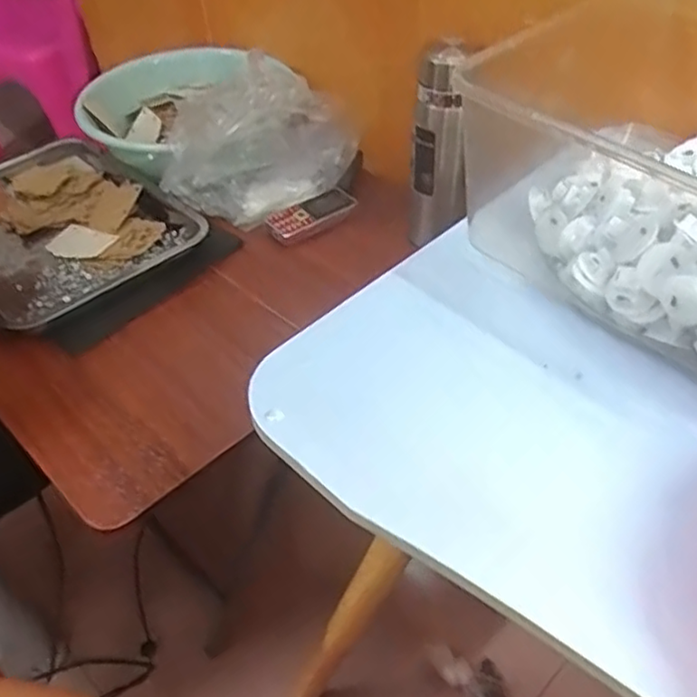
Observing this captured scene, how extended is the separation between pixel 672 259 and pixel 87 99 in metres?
0.857

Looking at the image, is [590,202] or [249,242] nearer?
[590,202]

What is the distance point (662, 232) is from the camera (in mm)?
433

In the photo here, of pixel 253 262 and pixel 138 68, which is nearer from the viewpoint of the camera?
pixel 253 262

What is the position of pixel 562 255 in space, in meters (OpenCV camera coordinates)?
(0.158, -0.068, 0.501)

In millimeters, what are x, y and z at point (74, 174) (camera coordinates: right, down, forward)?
(-389, -247, 965)

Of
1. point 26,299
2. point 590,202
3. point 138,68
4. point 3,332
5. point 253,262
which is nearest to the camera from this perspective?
point 590,202

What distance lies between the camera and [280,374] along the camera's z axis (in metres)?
0.459

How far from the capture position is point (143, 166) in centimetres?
94.4

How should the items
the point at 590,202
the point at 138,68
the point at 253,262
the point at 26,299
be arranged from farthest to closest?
the point at 138,68
the point at 253,262
the point at 26,299
the point at 590,202

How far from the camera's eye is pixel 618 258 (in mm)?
456

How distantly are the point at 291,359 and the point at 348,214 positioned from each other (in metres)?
0.490

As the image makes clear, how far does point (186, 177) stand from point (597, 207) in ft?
1.824

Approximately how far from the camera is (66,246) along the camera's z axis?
32.24 inches

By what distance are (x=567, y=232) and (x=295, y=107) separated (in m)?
0.437

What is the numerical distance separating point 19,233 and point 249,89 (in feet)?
1.166

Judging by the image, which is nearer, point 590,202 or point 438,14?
point 590,202

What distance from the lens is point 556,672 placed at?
0.977 meters

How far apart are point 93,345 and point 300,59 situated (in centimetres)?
79.2

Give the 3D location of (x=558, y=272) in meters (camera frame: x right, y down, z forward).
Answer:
(0.154, -0.056, 0.500)

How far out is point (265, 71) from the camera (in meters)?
0.796

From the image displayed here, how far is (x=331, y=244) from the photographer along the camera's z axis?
2.959ft

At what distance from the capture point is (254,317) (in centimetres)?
82.3
